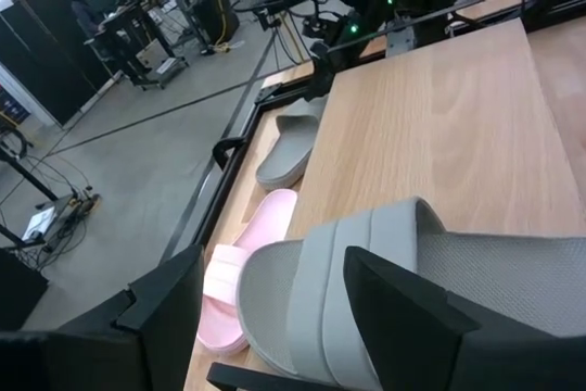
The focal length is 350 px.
The pink slide at (219, 335), left or right of the fingertips, and how much? Answer in centimetres.
Approximately 3.9 centimetres left.
The grey slide at (518, 273), left or right of the fingertips, and how much? Answer in centimetres.
Approximately 13.1 centimetres right.
How far past the fingertips, in the pointing direction, is the grey slide at (518, 273)? Answer in centimetres.
Around 5.9 centimetres forward.
What's the image-vertical offset of the grey slide at (518, 273) from the gripper's line in the wrist camera? Answer in centimetres.
Go 4.2 centimetres down.
Along the approach direction, how far must the gripper still advance to reach the pink slide at (219, 335)? Answer in centimetres.
Around 24.7 centimetres forward.
